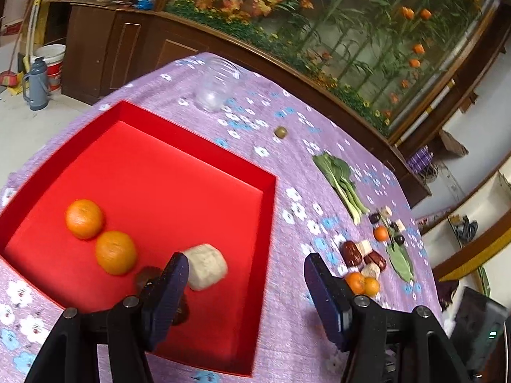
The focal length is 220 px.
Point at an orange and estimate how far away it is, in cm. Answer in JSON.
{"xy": [84, 217], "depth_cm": 14.5}
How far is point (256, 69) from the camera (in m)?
1.15
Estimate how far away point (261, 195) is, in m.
0.30
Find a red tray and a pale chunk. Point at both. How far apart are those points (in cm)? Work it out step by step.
Red tray: pixel (165, 186), depth ≈ 23.7 cm
Pale chunk: pixel (208, 267), depth ≈ 17.2 cm
Gap in the image plane ≈ 9.0 cm
Depth gap = 23.7 − 17.2 = 6.5 cm
Total distance = √(gap in the image plane² + depth gap²) = √(9.0² + 6.5²) = 11.1 cm
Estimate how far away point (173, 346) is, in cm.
14.3
